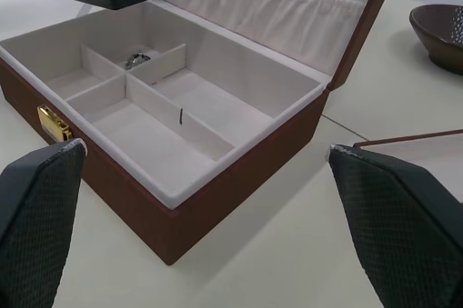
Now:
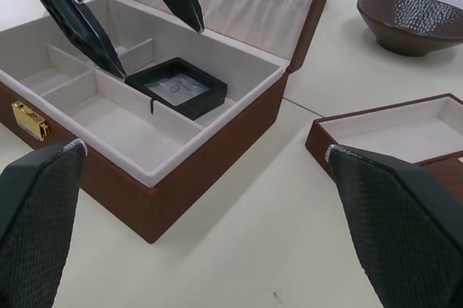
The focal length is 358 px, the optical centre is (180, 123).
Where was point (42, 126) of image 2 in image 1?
[65, 133]
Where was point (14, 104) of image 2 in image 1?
[39, 108]
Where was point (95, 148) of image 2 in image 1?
[116, 160]
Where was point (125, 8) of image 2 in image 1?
[161, 11]
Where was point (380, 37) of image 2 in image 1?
[434, 54]
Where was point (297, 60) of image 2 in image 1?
[341, 76]
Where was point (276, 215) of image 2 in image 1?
[307, 246]
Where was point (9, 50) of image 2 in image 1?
[41, 50]
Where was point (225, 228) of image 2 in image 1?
[249, 256]
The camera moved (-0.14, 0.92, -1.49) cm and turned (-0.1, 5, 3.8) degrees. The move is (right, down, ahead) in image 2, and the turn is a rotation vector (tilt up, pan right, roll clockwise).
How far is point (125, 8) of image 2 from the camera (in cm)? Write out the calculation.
Same point in image 1: (161, 11)
Lens distortion: small
Corrected for the turn = (161, 11) rotated by (0.1, -5, -3.8) degrees = (122, 12)
Shift in y = 12 - 8 = 4 px, too small to triangulate
Estimated depth ≈ 37.8 cm
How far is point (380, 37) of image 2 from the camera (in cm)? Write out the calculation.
Same point in image 1: (434, 54)
Lens distortion: too large to triangulate
Estimated depth ≈ 45.4 cm
